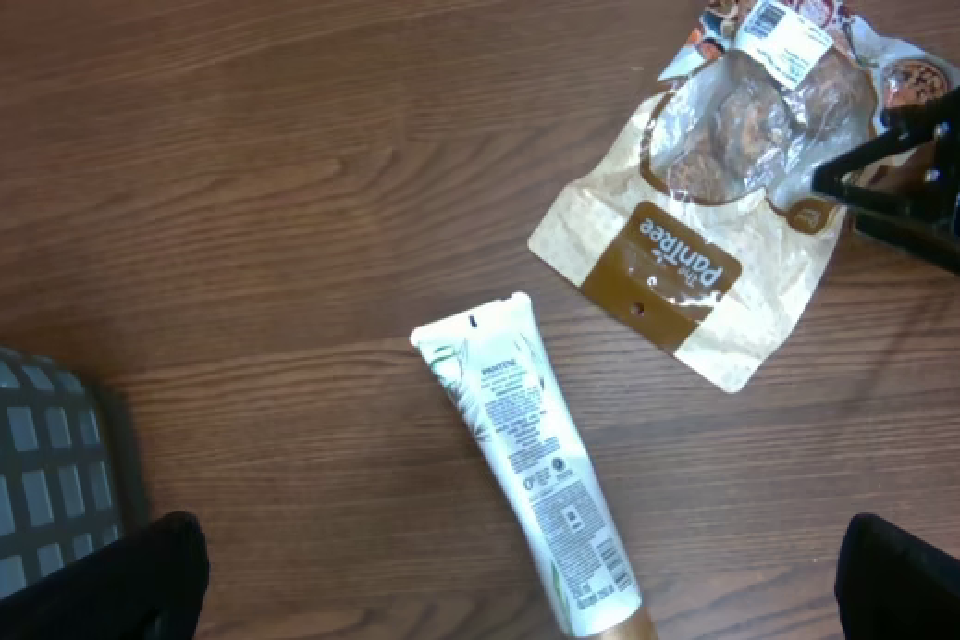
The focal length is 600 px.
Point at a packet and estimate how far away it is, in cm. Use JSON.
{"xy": [689, 233], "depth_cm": 35.4}
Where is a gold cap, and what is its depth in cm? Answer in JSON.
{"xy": [627, 637], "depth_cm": 31.2}
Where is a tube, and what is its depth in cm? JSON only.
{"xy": [483, 352], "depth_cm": 34.5}
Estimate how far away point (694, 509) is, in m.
0.355
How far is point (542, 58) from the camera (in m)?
0.390
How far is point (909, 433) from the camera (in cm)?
34.8
